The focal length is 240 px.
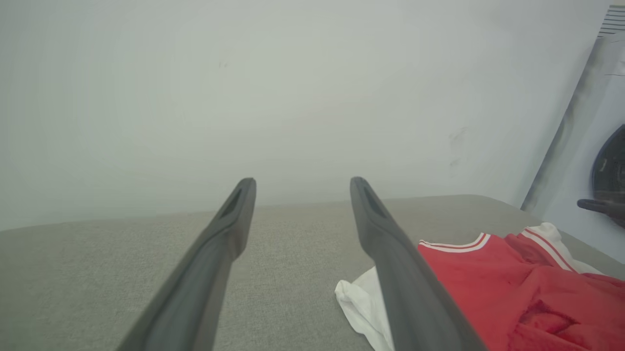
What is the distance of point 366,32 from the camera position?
574mm

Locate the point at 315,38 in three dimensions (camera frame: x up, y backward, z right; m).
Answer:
(0.302, -0.544, 0.010)

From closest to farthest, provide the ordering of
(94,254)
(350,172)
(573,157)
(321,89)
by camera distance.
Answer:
(94,254) < (321,89) < (350,172) < (573,157)

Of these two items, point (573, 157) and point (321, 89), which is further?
point (573, 157)

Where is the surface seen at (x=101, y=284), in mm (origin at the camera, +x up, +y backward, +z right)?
(-130, -257, -235)

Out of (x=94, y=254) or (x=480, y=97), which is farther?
(x=480, y=97)

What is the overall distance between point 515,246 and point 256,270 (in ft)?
1.30

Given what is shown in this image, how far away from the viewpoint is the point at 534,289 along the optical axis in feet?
0.81

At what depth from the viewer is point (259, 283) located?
279mm

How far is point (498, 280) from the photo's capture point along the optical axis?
29.8 cm

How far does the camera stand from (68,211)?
519 millimetres

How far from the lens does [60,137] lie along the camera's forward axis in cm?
46.5

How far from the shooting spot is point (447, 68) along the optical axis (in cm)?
67.3

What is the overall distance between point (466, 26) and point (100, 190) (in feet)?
3.34

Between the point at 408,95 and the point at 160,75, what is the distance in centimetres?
61.2

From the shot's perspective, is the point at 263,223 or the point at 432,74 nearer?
the point at 263,223

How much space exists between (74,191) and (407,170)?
34.32 inches

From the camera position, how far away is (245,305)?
0.25m

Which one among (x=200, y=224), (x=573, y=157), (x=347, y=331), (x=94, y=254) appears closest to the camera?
(x=347, y=331)

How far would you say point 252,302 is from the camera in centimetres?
25.5

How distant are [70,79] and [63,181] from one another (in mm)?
222

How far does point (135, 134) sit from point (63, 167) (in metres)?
0.17

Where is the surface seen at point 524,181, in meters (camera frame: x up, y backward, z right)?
(-0.053, -0.983, 0.907)
